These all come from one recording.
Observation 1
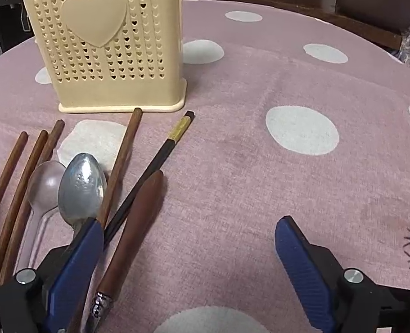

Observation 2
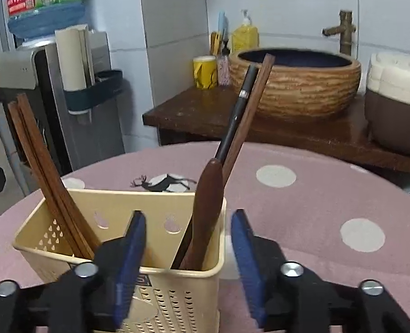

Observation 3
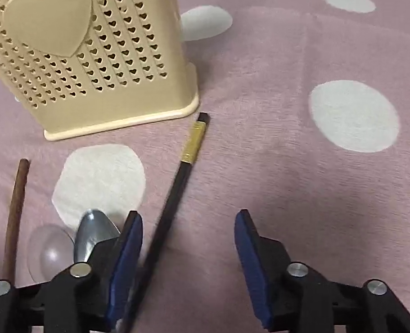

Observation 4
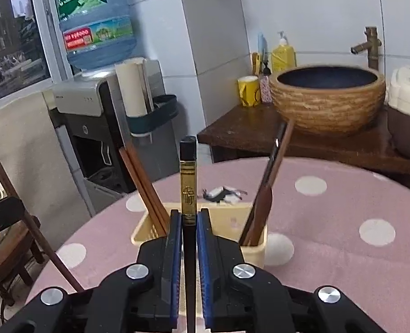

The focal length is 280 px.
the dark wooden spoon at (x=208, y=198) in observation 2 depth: 143 mm
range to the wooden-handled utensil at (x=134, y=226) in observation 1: 162 mm
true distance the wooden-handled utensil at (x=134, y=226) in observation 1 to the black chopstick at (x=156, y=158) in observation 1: 62 mm
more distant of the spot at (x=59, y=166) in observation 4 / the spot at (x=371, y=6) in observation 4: the spot at (x=59, y=166) in observation 4
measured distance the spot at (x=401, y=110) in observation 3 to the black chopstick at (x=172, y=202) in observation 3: 175 mm
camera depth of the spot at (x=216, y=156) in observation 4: 1013 mm
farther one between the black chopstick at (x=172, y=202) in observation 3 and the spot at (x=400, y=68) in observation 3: the spot at (x=400, y=68) in observation 3
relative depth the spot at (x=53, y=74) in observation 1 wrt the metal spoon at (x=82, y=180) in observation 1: 48 mm
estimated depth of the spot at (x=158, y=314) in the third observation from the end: 172 mm
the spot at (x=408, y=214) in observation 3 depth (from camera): 126 mm
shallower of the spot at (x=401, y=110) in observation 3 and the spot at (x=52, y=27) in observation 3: the spot at (x=52, y=27) in observation 3
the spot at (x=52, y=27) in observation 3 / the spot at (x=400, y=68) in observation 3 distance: 264 mm
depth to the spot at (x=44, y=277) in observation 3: 139 mm
